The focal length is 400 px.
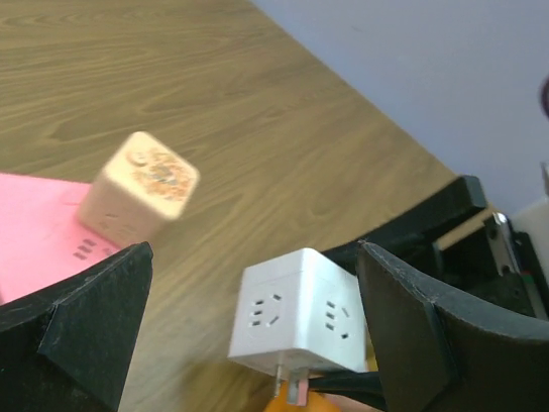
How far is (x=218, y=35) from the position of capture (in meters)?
0.63

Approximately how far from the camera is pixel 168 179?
26.4 cm

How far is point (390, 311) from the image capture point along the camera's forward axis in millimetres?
113

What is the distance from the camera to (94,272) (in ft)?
0.36

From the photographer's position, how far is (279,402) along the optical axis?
26.0 cm

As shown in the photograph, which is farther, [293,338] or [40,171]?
[40,171]

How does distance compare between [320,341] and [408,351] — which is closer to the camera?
[408,351]

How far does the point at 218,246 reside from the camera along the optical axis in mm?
361

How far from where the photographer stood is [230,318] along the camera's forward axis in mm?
320

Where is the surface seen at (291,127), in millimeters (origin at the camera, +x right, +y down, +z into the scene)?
(23, -109, 551)

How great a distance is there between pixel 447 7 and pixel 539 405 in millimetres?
732

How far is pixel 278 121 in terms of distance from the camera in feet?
1.80

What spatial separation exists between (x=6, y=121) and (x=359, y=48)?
612 millimetres

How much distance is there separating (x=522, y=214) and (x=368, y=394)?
123mm

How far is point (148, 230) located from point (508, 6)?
2.123ft

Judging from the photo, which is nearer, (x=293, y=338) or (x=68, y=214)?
(x=293, y=338)

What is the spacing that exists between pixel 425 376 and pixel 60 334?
3.22 inches

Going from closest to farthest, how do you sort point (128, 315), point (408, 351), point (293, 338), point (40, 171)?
point (408, 351), point (128, 315), point (293, 338), point (40, 171)

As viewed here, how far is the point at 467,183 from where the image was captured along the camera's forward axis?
7.97 inches

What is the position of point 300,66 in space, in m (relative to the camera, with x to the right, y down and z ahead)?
(0.045, -0.248, 0.702)

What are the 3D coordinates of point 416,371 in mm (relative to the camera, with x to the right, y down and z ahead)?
(34, 40, 95)

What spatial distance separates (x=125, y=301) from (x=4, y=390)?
57mm

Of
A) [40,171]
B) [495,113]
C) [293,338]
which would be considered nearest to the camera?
[293,338]
